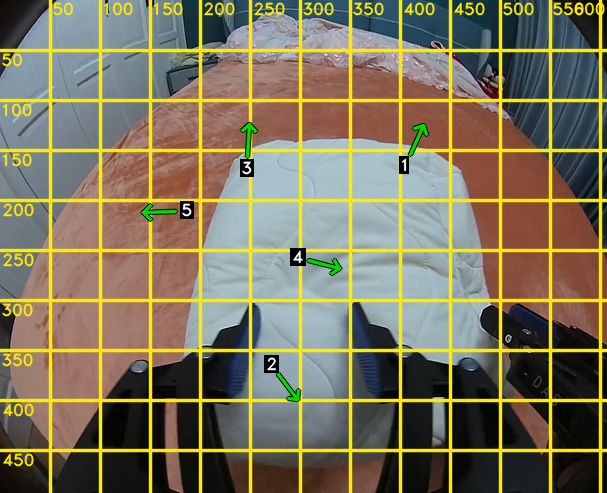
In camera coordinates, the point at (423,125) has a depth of 49.8 cm.
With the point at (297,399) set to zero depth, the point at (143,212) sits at 19.5 cm.
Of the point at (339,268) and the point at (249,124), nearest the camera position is the point at (339,268).
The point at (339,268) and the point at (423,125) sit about 58.0 cm from each other.
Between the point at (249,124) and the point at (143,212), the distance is 28.8 cm.
